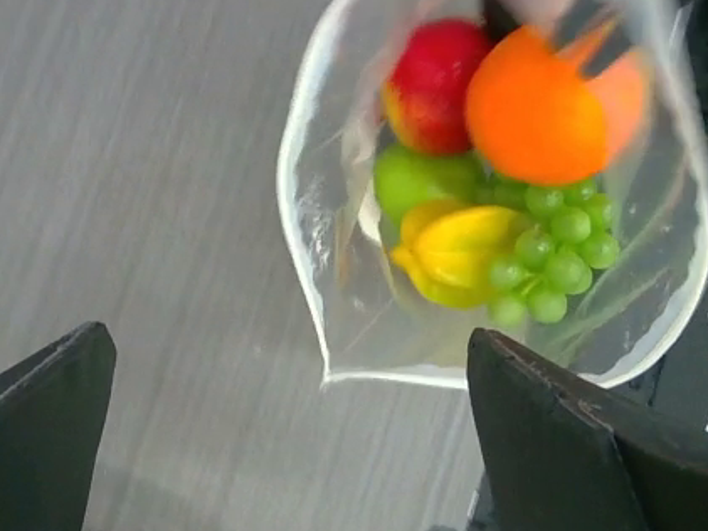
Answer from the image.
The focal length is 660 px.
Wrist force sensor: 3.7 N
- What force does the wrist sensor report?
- The wrist sensor reports a force of 3.7 N.
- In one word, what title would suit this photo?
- Fruit
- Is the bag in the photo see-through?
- Yes, it is.
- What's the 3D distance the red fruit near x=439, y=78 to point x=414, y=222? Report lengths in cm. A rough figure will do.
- about 7 centimetres
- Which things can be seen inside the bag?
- Green grapes, a yellow fruit, a green fruit, a red fruit and an orange fruit
